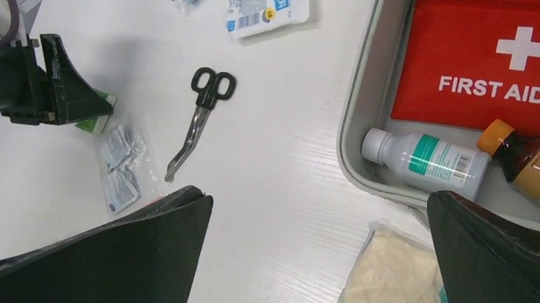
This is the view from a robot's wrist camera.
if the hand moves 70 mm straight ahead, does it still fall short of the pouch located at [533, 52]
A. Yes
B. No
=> A
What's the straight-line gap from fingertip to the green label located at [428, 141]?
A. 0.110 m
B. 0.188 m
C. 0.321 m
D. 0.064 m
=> B
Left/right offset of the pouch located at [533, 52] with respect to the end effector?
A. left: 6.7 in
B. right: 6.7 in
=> B
